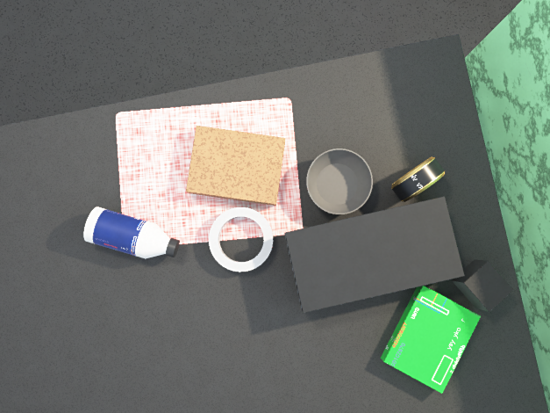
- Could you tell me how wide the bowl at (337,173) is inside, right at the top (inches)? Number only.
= 4.1
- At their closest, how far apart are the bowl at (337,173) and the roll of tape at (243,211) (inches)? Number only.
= 3.2
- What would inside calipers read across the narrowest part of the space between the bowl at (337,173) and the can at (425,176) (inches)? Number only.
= 1.3
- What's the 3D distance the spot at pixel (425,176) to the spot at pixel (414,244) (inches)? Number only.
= 4.2
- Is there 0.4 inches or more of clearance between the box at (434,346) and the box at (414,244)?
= no
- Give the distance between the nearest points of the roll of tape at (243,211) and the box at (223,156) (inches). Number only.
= 0.5
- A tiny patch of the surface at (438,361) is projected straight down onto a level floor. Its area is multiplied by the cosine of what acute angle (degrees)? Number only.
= 0
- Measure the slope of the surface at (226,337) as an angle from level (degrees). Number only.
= 0
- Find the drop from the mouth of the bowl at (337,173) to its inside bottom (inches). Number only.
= 1.5
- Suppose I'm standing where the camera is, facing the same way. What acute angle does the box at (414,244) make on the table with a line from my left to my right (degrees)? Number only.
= 13
